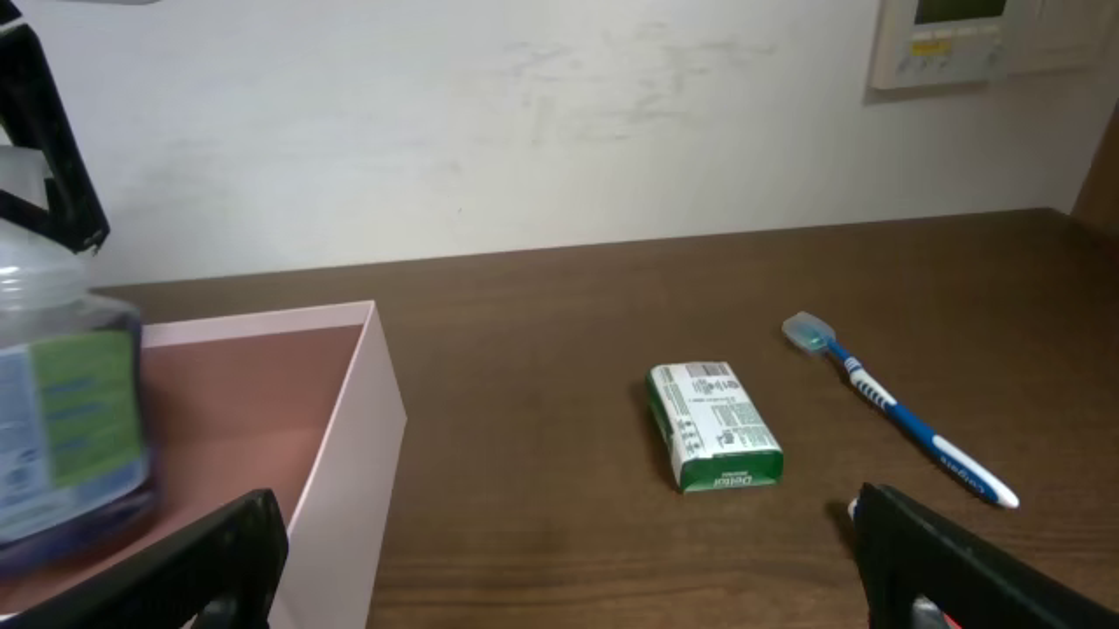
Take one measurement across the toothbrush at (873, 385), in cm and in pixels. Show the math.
Physical span ≈ 18.6 cm
Edge pixels: (791, 318), (1018, 504)
Apparent span = √((1018 - 791)² + (504 - 318)²) = 293 px
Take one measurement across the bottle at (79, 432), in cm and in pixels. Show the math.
Physical span ≈ 13.2 cm
Edge pixels: (79, 259), (79, 551)
Apparent span = 551 - 259 = 292 px
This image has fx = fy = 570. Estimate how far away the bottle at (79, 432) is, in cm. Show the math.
Depth = focal length × physical span / apparent span = 570 × 13.2 / 292 = 25.8 cm
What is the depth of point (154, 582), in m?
0.067
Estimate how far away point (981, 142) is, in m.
0.597
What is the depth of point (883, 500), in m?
0.086
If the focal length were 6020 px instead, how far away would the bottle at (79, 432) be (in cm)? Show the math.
Depth = focal length × physical span / apparent span = 6020 × 13.2 / 292 = 272.1 cm
